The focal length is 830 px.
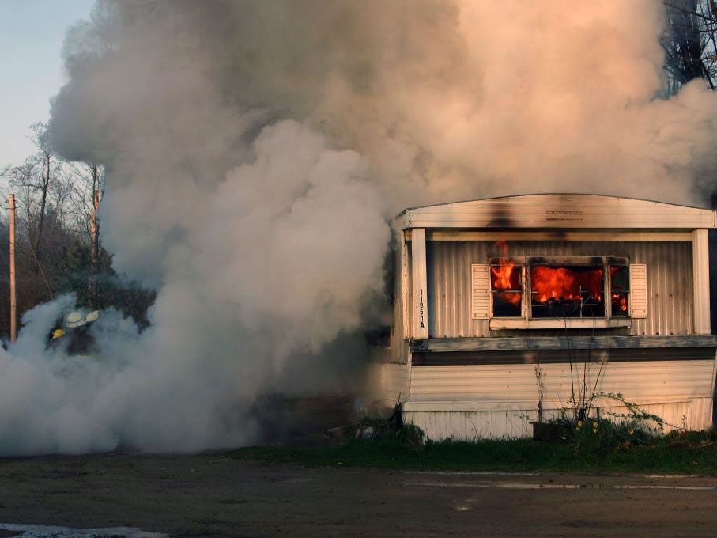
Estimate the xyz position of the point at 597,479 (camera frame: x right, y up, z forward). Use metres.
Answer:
(2.86, -2.52, 9.91)

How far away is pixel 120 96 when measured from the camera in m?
14.8

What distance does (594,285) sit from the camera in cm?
1358

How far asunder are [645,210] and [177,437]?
849cm

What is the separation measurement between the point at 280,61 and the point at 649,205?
7.07 meters

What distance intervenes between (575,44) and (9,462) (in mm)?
12348

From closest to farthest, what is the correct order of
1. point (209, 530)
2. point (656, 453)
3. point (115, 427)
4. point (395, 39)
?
point (209, 530)
point (656, 453)
point (115, 427)
point (395, 39)

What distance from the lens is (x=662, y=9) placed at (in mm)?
17144

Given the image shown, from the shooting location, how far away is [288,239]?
1348cm

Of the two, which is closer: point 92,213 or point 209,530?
point 209,530

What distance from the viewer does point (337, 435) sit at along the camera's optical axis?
45.1ft

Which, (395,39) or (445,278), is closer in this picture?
(445,278)

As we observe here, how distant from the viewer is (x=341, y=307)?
1398 centimetres

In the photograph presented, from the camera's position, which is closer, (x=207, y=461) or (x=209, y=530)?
(x=209, y=530)

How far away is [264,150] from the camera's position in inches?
566

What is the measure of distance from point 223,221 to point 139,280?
129 inches

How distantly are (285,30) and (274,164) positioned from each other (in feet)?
9.67

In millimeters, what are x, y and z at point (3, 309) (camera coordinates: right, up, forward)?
(-16189, -1857, 37742)

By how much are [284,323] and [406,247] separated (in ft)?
7.81

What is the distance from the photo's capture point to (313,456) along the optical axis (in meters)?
12.0

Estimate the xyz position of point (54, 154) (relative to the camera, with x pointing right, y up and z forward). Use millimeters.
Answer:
(-5989, 2254, 16325)

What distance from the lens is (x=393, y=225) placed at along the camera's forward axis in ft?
45.8

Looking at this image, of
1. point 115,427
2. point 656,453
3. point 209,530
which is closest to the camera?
point 209,530
